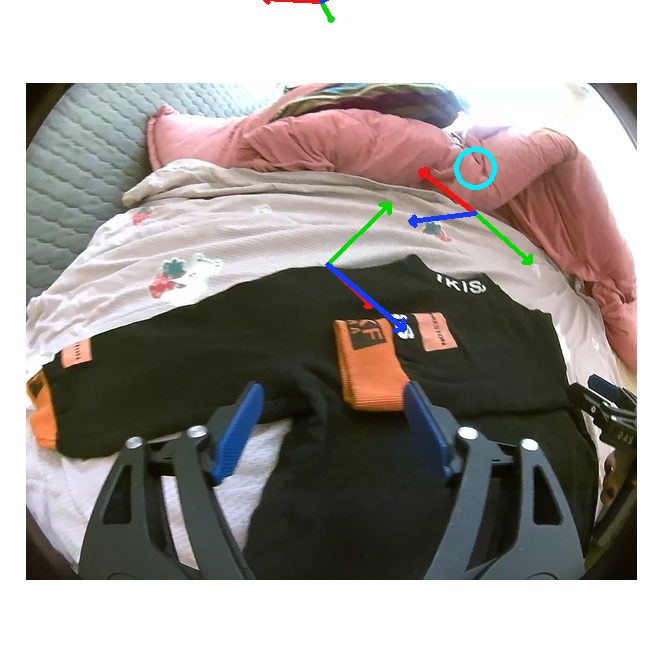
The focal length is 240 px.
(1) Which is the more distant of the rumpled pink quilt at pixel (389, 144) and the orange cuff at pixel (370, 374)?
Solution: rumpled pink quilt
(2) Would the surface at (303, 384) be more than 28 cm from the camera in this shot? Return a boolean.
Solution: false
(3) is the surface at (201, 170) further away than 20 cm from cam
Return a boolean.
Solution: true
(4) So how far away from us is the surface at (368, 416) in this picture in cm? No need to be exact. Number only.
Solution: 16
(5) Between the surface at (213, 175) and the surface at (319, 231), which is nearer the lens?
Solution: surface at (319, 231)
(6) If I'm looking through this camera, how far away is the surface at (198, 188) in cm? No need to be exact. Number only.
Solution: 37
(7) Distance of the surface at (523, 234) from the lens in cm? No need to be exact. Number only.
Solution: 42
